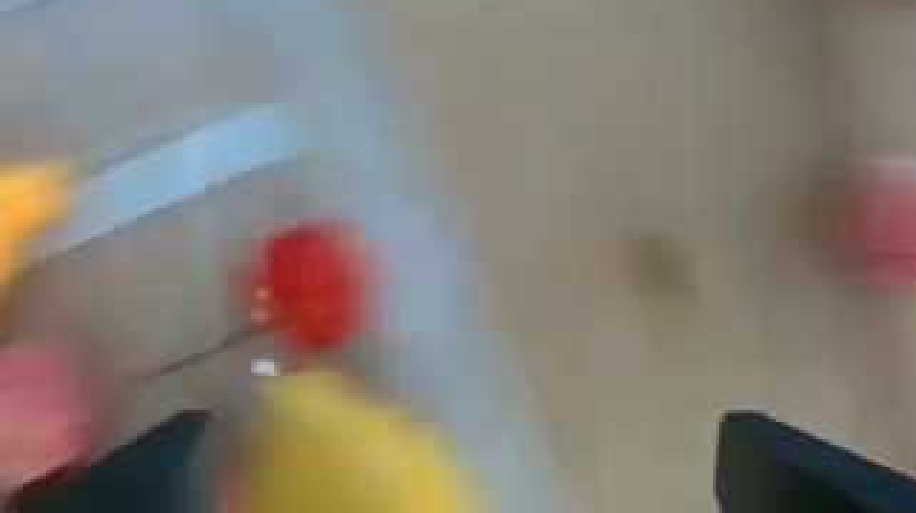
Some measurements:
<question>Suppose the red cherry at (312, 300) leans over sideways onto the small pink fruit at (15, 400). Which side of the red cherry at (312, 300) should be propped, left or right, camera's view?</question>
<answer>Left.</answer>
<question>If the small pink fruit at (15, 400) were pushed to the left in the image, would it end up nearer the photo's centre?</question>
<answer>No.</answer>
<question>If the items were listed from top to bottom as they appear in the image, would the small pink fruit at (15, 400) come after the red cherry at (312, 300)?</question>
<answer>Yes.</answer>
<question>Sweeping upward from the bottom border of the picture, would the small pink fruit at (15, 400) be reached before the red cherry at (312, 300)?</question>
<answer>Yes.</answer>
